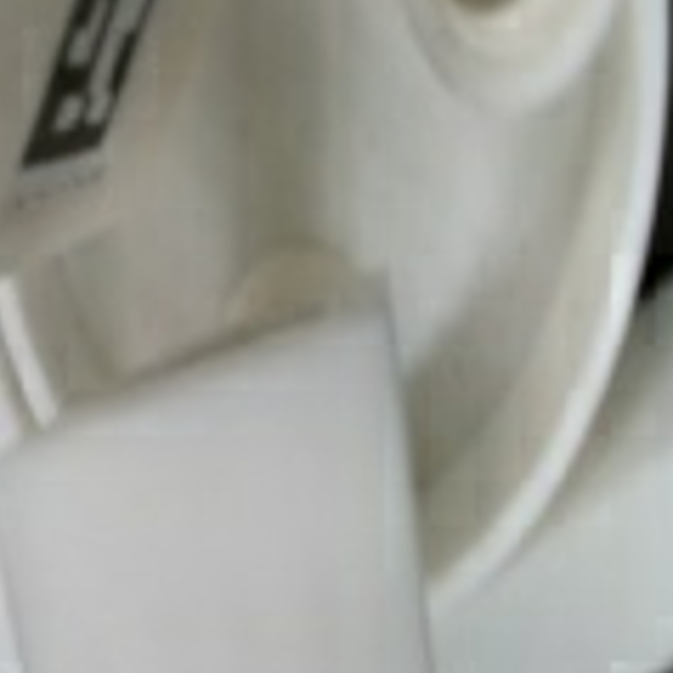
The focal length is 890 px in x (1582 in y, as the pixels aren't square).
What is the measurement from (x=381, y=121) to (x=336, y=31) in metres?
0.012

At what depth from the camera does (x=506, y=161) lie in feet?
0.510

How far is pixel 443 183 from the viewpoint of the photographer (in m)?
0.156

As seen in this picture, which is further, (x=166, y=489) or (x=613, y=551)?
(x=613, y=551)

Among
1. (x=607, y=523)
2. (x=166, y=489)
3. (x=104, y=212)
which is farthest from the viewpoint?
(x=607, y=523)

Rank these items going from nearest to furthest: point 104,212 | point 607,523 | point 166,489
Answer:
point 166,489 → point 104,212 → point 607,523

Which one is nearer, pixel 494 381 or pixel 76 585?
pixel 76 585

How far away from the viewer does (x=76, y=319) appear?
0.517 feet

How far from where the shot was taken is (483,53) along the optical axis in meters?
0.138

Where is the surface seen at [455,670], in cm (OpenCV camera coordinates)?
(2.0, 3.1, 15.0)

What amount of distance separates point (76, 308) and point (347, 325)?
9.8 centimetres

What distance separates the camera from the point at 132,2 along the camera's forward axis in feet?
0.333

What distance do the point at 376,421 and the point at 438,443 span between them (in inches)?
3.55

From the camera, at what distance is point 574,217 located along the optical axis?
154mm

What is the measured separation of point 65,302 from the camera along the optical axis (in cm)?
15.5

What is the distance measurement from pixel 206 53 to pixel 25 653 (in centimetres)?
8.6

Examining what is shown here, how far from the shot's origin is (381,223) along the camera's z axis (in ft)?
0.517

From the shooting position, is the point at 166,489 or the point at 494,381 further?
the point at 494,381

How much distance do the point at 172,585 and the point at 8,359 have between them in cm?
7.8

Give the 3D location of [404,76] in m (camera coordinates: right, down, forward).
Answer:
(0.011, -0.024, 0.153)

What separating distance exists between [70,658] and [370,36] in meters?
0.092

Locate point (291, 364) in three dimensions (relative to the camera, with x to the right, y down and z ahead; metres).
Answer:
(-0.004, 0.001, 0.072)

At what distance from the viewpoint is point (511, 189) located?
156 millimetres
